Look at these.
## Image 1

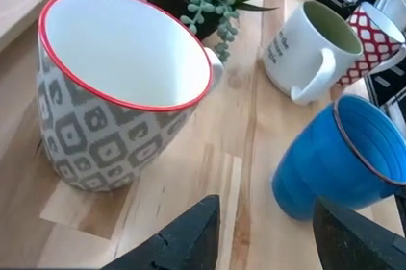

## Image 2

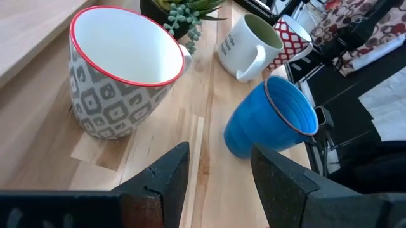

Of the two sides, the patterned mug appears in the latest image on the left.
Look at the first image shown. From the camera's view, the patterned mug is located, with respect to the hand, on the left.
